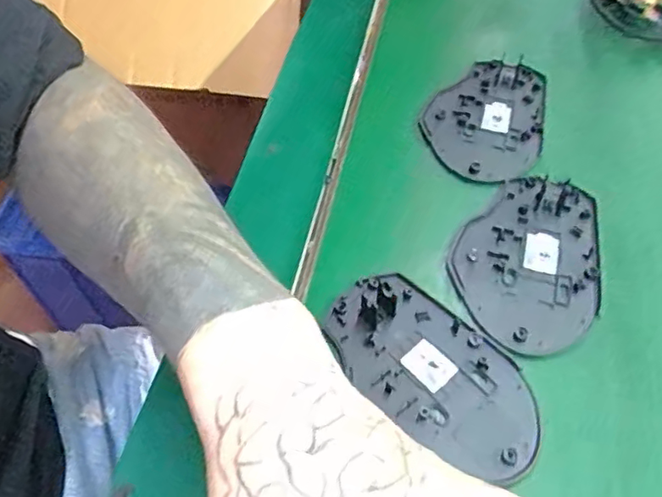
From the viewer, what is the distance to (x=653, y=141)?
0.52 m

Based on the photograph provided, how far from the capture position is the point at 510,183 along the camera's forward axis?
33.8 cm

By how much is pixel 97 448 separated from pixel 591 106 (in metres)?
0.48

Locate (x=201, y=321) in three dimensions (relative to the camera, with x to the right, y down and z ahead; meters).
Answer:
(-0.046, 0.026, 0.206)

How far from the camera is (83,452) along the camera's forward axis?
0.36 meters

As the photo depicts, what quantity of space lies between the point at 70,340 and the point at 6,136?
0.21 metres

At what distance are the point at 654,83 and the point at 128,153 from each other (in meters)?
0.43

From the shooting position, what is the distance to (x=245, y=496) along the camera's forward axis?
6.95 inches

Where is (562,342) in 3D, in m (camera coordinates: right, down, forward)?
(0.110, 0.045, 0.277)

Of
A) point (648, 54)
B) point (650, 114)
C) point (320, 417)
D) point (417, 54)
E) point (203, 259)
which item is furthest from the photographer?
point (417, 54)

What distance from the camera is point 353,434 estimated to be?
0.19 metres

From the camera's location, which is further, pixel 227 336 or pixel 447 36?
pixel 447 36

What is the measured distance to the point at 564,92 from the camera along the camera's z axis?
52.6 centimetres

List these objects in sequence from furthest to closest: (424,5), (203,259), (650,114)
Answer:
(424,5) → (650,114) → (203,259)

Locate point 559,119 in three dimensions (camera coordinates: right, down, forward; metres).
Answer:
(0.214, -0.122, 0.548)

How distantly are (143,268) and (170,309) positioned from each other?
0.081 feet

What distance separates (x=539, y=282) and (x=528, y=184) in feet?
0.22

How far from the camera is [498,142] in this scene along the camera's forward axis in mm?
358

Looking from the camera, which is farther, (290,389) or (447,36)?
(447,36)

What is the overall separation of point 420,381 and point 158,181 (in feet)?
0.48

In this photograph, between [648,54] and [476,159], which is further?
[648,54]

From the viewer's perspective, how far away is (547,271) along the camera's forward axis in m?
0.30

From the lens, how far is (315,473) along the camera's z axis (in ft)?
0.58
